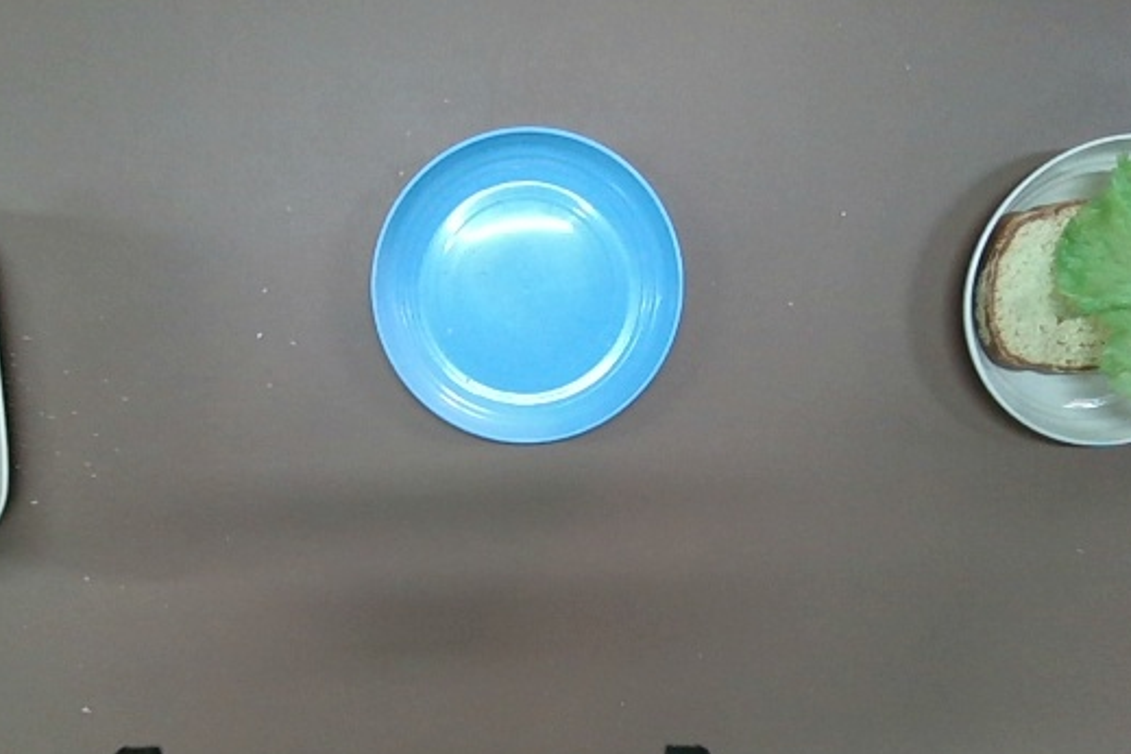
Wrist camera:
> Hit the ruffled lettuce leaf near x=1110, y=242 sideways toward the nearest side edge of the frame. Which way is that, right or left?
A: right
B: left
A
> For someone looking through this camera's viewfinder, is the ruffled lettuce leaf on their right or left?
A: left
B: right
B
